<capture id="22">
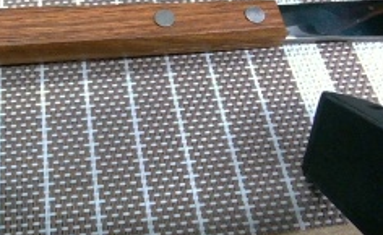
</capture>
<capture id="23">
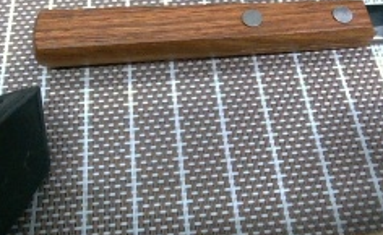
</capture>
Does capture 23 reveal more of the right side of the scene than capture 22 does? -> no
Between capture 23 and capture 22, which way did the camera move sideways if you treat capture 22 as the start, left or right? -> left
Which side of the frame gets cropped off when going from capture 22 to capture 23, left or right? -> right
